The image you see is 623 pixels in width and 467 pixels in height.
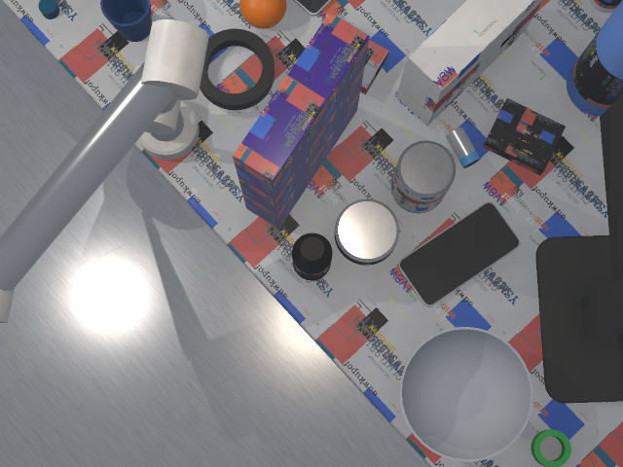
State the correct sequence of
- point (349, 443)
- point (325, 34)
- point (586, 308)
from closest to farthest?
point (325, 34) < point (586, 308) < point (349, 443)

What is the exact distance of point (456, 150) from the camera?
57.74 inches

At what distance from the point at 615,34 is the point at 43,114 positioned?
1354mm

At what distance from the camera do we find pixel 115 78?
150.1 cm

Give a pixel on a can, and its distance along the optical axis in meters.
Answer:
(366, 232), 1.430 meters

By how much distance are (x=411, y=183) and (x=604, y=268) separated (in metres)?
0.298

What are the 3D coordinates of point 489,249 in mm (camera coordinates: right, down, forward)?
(237, 21, 1455)

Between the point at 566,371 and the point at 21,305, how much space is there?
3.944 ft

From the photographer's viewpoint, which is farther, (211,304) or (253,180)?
(211,304)

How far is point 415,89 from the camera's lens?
1412 millimetres

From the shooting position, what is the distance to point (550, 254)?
145.2cm

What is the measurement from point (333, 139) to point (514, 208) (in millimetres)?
264

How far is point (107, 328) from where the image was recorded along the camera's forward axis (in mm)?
2195

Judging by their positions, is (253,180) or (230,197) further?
(230,197)

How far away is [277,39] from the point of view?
4.961 ft

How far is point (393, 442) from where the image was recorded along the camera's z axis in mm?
2161

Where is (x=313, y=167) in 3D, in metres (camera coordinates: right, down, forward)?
(0.003, -0.086, 1.424)

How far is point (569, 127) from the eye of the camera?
1.493 metres
